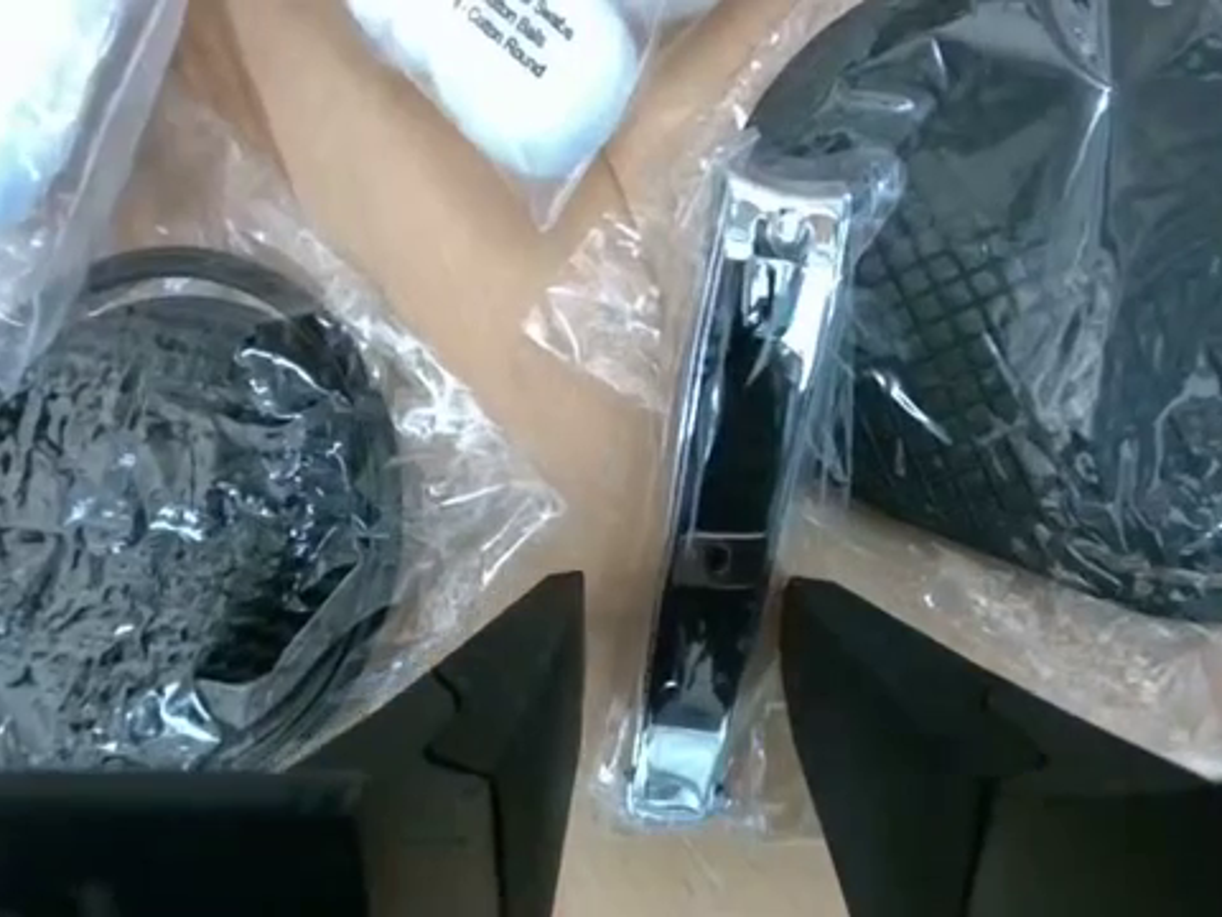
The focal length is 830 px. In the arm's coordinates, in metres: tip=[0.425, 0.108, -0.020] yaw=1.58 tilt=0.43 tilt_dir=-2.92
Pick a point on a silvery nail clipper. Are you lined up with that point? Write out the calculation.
Silvery nail clipper: at (714, 485)
Spot straight below the gripper: (686, 603)
Error right in the picture ≈ 0.003 m
Error up in the picture ≈ 0.014 m
Picture right, in the arm's axes = (cos(yaw), sin(yaw)) = (cos(1.58), sin(1.58)) = (-0.009, 1.000)
Picture up, in the arm's axes = (-sin(yaw), cos(yaw)) = (-1.000, -0.009)
Move = error right · picture right + error up · picture up = 0.003 · (-0.009, 1.000) + 0.014 · (-1.000, -0.009) = (-0.014, 0.003) m
Target = tip + move = (0.425, 0.108) + (-0.014, 0.003) = (0.411, 0.111) m
Length of the move = √((-0.014)² + 0.003²) = 0.014 m
Lined up (within 0.02 m)? 0.014 < 0.02, so yes
